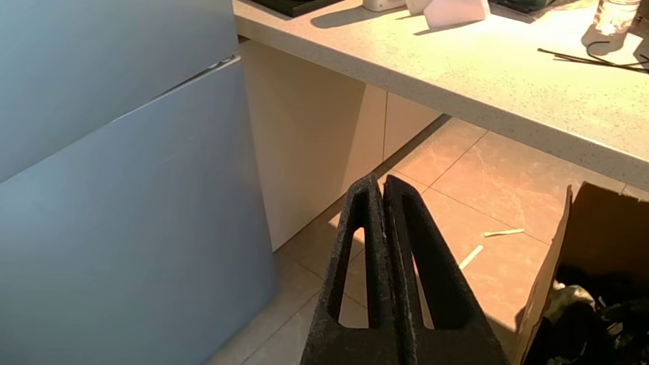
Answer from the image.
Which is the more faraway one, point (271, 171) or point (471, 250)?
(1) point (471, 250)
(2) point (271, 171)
1
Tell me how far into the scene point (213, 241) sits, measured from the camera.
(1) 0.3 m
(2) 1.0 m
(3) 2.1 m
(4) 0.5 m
2
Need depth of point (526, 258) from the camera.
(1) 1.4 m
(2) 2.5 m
1
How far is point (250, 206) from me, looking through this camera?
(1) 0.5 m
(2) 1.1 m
2
